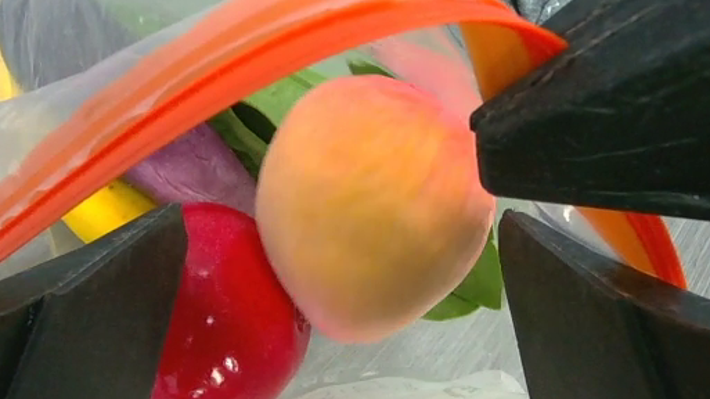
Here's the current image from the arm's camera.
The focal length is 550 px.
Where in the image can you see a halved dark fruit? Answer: Not in the image.
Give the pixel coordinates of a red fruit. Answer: x=217, y=329
